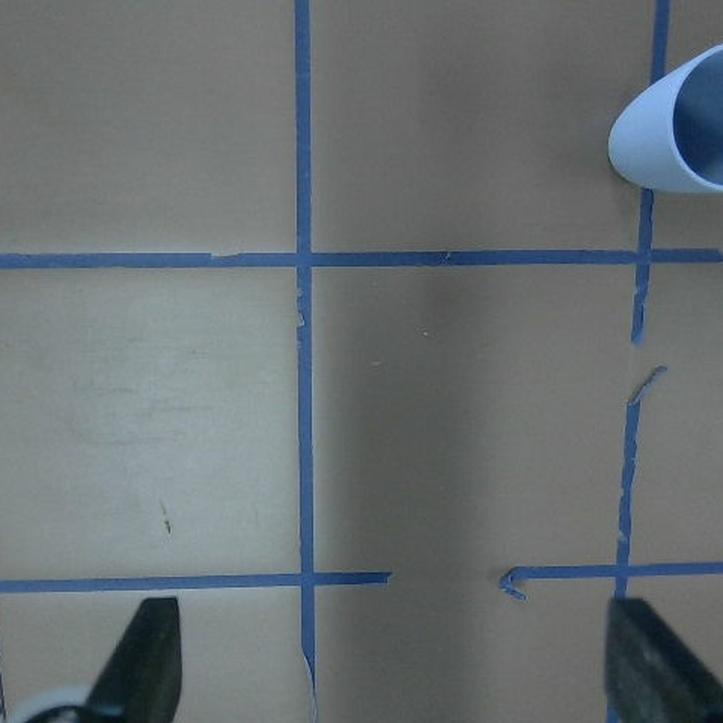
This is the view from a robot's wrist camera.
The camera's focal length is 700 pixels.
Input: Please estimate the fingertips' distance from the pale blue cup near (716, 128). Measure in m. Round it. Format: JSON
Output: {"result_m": 0.43}
